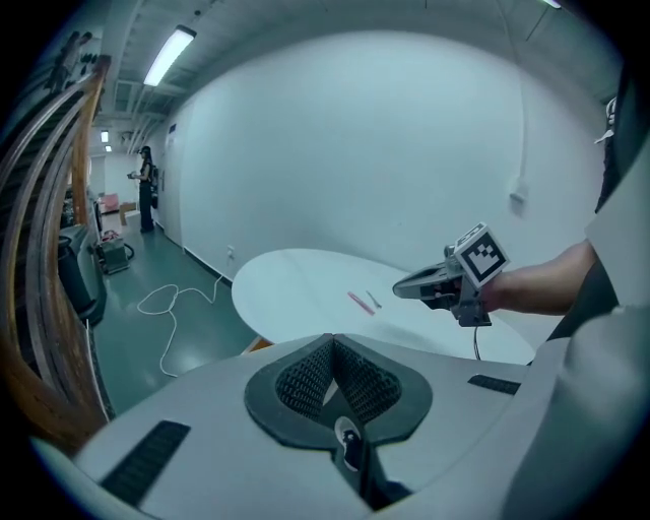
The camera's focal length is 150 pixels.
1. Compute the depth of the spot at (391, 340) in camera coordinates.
Approximately 31.9 cm.
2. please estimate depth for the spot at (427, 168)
Approximately 57.1 cm.
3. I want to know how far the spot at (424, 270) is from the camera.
Approximately 27.2 cm.
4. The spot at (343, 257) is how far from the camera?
Approximately 71.1 cm.
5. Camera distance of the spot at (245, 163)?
Approximately 92.0 cm.
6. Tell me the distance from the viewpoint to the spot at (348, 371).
Approximately 7.9 cm.
